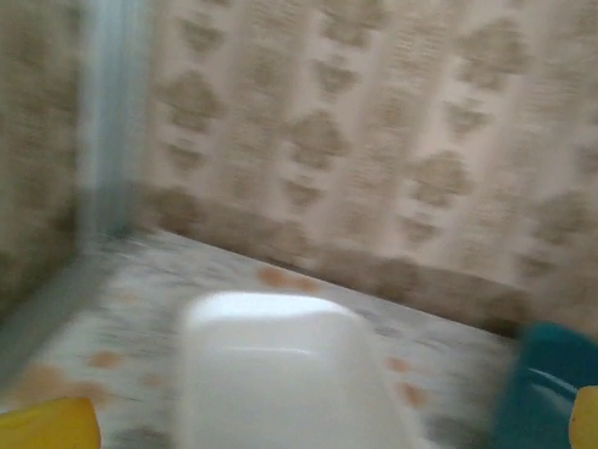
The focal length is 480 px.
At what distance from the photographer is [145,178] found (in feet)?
1.907

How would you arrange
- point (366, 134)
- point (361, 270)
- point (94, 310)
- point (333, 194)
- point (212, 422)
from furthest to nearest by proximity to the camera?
1. point (361, 270)
2. point (333, 194)
3. point (366, 134)
4. point (94, 310)
5. point (212, 422)

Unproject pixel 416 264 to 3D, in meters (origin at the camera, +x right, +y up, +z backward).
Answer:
(0.142, -0.048, -0.564)

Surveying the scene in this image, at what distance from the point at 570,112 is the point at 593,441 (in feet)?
1.502

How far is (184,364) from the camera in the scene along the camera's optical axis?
0.417 m

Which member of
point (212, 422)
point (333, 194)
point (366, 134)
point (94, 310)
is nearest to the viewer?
point (212, 422)

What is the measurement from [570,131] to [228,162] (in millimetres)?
364

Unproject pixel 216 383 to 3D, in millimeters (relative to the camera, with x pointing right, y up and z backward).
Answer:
(-70, -137, -407)

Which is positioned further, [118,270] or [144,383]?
[118,270]

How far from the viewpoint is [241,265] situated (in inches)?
22.11

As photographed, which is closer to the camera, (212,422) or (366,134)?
(212,422)

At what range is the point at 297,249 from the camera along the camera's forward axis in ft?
1.924

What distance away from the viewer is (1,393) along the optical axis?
1.176 ft

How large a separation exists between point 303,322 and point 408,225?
0.585 feet

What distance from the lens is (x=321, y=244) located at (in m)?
0.577

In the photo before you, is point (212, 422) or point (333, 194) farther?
point (333, 194)

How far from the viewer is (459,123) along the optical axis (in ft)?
1.586

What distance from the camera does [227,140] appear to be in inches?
21.25

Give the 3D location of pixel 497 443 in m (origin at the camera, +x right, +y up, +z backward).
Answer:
(0.148, -0.163, -0.339)

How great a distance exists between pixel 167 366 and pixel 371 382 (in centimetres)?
17.6

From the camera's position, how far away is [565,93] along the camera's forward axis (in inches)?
17.73

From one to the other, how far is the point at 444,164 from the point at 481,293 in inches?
6.82

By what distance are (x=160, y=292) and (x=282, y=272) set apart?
14.6 centimetres
